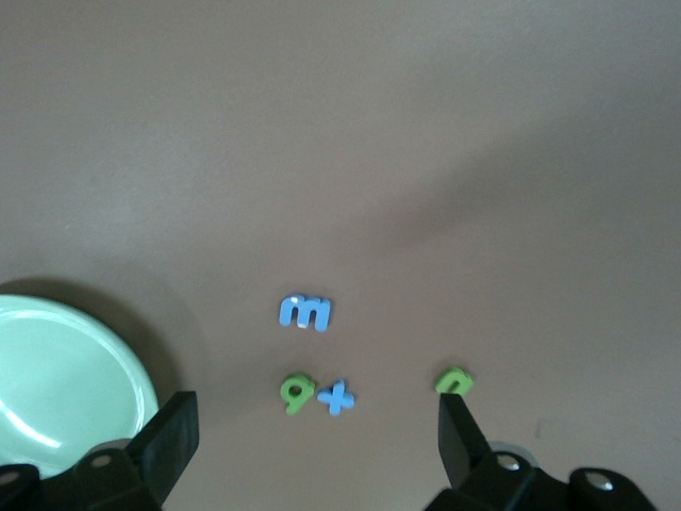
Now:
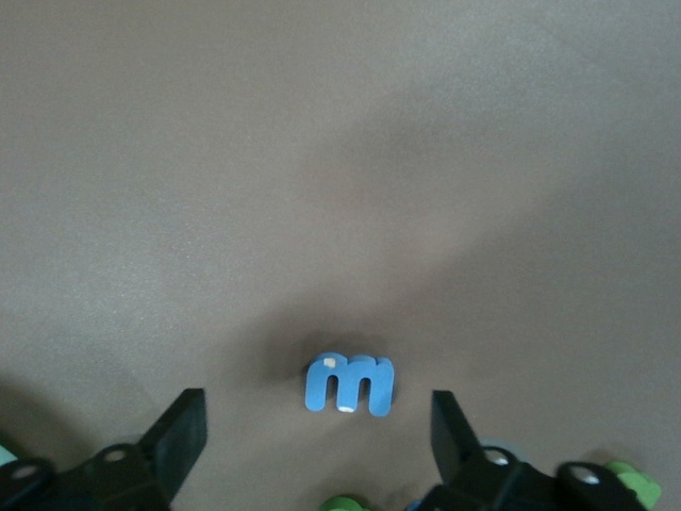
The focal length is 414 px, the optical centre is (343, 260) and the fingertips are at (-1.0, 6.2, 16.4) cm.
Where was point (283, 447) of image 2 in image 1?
[264, 344]
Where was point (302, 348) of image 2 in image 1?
[279, 291]
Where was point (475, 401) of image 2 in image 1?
[377, 328]
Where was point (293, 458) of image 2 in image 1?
[270, 350]
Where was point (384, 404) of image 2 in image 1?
[323, 324]
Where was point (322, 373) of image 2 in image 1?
[290, 305]
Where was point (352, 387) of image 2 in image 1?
[306, 314]
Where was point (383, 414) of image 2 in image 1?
[322, 330]
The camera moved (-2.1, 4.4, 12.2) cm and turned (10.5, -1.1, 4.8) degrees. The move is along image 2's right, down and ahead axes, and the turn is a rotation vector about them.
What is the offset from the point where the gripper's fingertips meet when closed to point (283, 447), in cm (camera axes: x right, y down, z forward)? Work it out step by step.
Match in image 1: (264, 344)
Lens distortion: small, but the parallax is too slight for a reliable depth
Depth by eye ≈ 18.5 cm
Right of the camera = (x - centre x) * depth / focal length = (283 - 343) * 18.5 / 414 = -2.7 cm
Down from the camera = (y - centre y) * depth / focal length = (447 - 260) * 18.5 / 414 = 8.4 cm
From the fingertips = (right, down, depth) - fingertips = (-2.7, 8.4, 18.5) - (-1.0, 6.2, 16.4) = (-1.7, 2.2, 2.1) cm
If I closed now, would that point be between the fingertips? no
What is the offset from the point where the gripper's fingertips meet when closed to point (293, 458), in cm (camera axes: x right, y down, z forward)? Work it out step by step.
Match in image 1: (270, 350)
Lens distortion: small
With the camera's turn undone = (270, 350) rotated by (-10.5, 1.1, -4.8) degrees = (286, 439)
Parallax in y = 439 - 458 = -19 px
Pixels from centre = 439 - 260 = 179 px
Depth = (focal length * move down - pixels from centre * move ahead) / parallax = (414 * 4.4 - 179 * 12.2) / (-19) = (1821.6 - 2183.8) / (-19) = -362.2 / (-19) = 19.1 cm
Right of the camera = (x - centre x) * depth / focal length = (293 - 343) * 19.1 / 414 = -2.3 cm
Down from the camera = (y - centre y) * depth / focal length = (458 - 260) * 19.1 / 414 = 9.1 cm
From the fingertips = (right, down, depth) - fingertips = (-2.3, 9.1, 19.1) - (-1.0, 6.2, 16.4) = (-1.3, 2.9, 2.7) cm
If I closed now, would that point be between the fingertips? no
